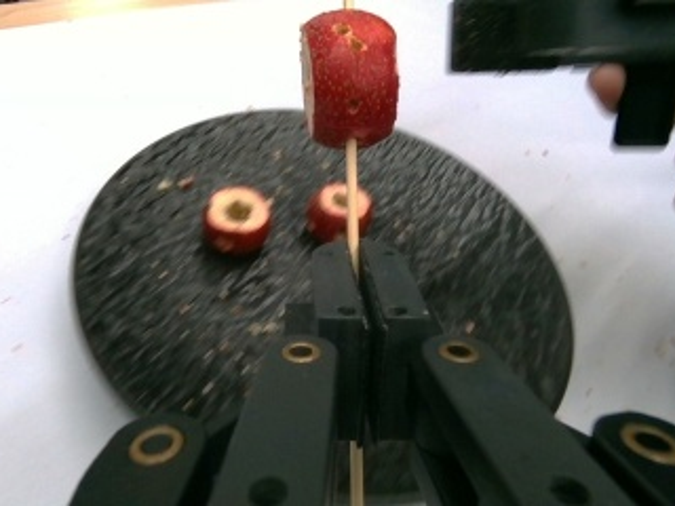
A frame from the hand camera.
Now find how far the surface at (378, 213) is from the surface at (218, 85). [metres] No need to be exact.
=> 0.16 m
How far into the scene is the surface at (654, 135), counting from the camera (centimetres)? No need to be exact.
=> 17 cm
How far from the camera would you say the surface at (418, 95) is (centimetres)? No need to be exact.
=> 36 cm
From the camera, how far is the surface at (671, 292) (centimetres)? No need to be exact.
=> 26 cm
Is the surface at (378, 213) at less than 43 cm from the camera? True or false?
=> true
